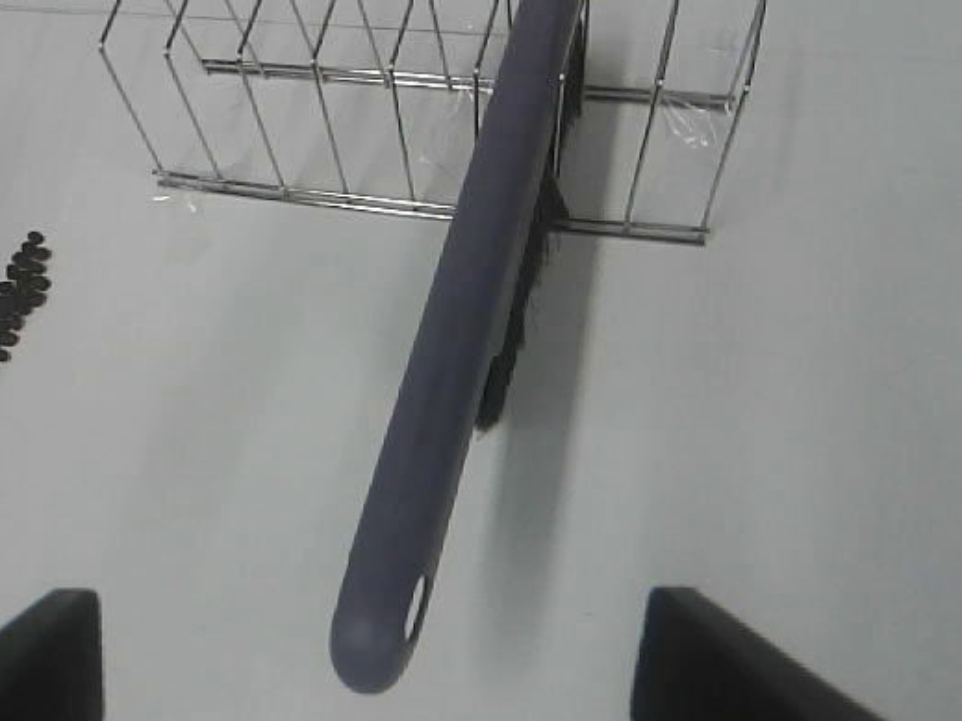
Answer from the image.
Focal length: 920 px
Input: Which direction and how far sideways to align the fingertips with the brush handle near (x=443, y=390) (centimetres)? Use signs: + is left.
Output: -3.1
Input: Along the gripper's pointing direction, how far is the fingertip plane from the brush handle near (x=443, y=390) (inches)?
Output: 8.1
